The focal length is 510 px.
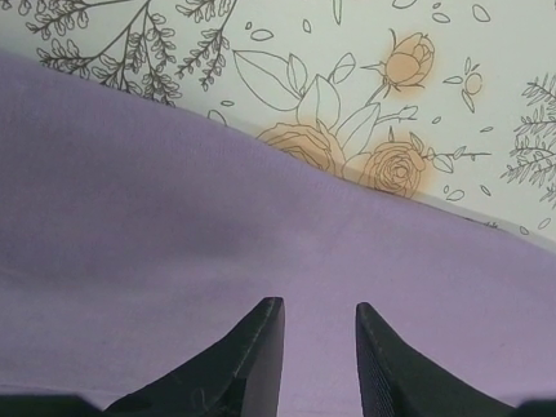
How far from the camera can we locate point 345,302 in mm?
202

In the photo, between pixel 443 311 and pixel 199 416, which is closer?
pixel 199 416

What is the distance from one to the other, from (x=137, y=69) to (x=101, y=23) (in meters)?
0.01

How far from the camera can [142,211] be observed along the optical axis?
154 millimetres

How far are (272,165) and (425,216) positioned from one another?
0.229ft

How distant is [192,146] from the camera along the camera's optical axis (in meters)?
0.15

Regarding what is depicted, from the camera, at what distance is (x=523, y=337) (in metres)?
0.26

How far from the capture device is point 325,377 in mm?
216

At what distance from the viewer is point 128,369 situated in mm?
179

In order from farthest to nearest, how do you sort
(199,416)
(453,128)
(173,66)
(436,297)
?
(436,297)
(453,128)
(173,66)
(199,416)

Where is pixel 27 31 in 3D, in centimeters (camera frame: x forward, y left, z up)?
(13.1, 6.1, 4.3)

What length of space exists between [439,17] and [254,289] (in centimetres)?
11.1

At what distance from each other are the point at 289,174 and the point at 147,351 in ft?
0.26

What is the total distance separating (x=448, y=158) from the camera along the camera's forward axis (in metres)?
0.19

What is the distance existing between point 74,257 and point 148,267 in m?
0.02

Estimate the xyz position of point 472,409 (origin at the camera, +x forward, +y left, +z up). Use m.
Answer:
(0.067, -0.027, -0.028)

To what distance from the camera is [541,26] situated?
7.17 inches

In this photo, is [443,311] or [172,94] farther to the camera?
[443,311]

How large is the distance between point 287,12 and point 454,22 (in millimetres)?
60

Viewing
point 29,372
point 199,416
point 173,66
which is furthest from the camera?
point 29,372

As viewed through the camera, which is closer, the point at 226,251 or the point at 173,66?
the point at 173,66

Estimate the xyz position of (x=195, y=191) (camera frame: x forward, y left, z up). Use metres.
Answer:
(0.155, 0.024, 0.005)

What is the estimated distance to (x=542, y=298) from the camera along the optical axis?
0.815 feet
